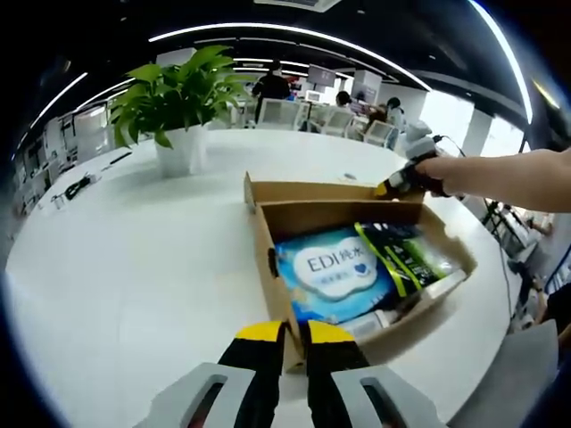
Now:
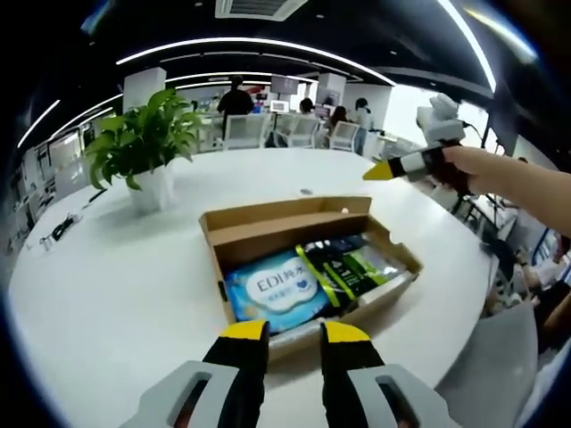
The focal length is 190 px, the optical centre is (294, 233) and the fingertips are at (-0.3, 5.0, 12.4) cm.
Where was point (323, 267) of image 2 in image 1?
[385, 250]
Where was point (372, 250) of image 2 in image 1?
[427, 242]
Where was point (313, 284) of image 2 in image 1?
[373, 270]
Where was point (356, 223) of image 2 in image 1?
[410, 211]
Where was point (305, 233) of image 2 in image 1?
[362, 211]
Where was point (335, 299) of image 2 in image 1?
[402, 287]
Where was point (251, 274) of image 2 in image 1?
[300, 249]
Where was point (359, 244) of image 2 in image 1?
[416, 233]
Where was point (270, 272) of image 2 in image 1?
[324, 250]
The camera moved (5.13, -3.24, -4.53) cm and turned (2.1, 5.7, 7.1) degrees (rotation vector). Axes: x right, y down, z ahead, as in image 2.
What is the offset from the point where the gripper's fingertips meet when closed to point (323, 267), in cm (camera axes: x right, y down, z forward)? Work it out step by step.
Same point in image 1: (385, 250)
Lens distortion: too large to triangulate
Depth by eye: about 27.0 cm
Right of the camera: about 4.2 cm
Down from the camera: about 5.0 cm
Offset = (right, down, depth) - fingertips = (4.2, 5.0, 27.0) - (-0.3, 5.0, 12.4) = (4.5, 0.0, 14.6) cm
Between the fingers? no
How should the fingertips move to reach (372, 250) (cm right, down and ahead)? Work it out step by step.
Same point in image 1: (427, 242)
Lens distortion: too large to triangulate
Depth by eye: about 31.4 cm
Right of the camera: about 13.7 cm
Down from the camera: about 3.0 cm
Offset = (right, down, depth) - fingertips = (13.7, 3.0, 31.4) - (-0.3, 5.0, 12.4) = (14.0, -2.0, 19.0) cm
Between the fingers? no
